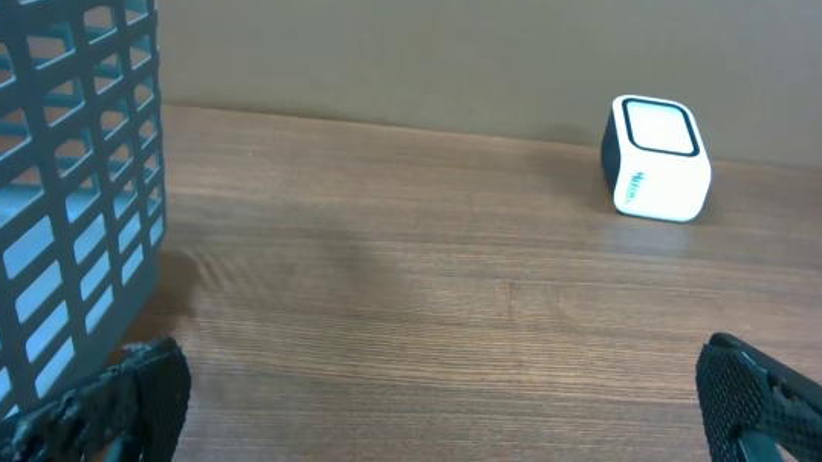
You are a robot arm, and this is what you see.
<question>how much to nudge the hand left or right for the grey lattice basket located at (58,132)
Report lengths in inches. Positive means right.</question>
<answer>-6.0</answer>
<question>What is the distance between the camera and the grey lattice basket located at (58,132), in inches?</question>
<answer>7.6</answer>
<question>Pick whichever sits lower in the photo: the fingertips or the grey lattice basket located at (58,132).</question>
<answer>the fingertips</answer>
